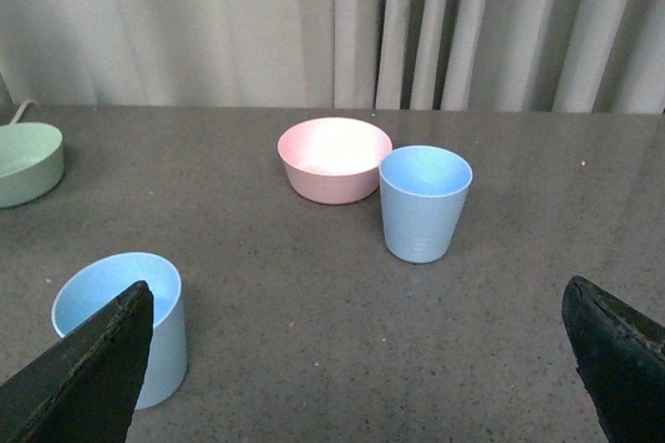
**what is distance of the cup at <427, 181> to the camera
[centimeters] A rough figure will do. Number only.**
45

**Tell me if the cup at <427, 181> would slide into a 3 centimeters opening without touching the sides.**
nope

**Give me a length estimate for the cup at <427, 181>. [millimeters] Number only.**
103

